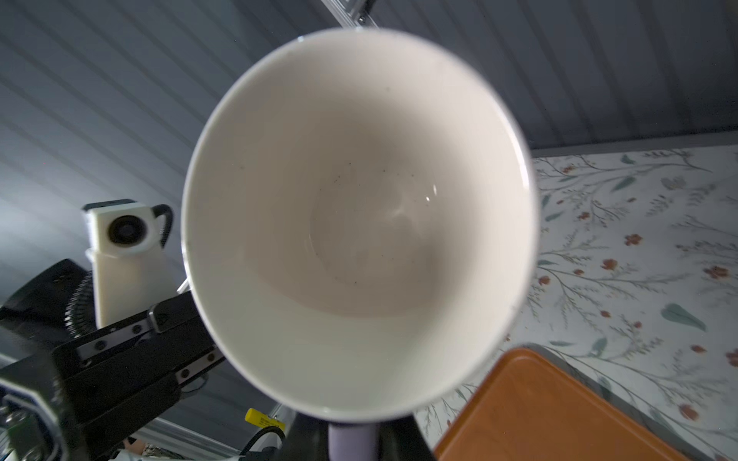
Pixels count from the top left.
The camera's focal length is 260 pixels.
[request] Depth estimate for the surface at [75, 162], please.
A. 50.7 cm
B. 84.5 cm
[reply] A
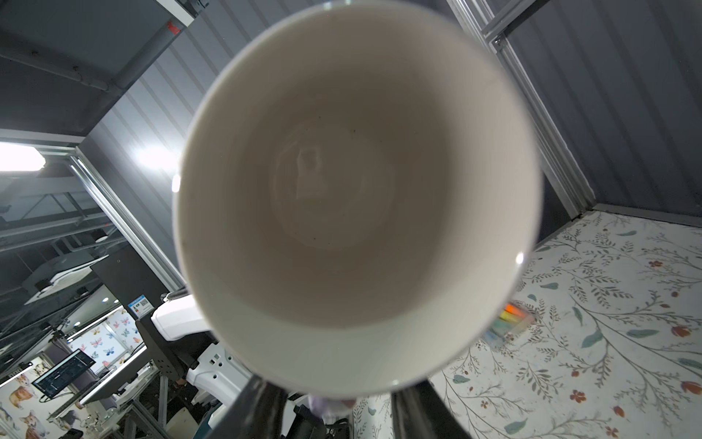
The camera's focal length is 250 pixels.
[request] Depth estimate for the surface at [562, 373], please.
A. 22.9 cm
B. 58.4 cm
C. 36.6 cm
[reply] C
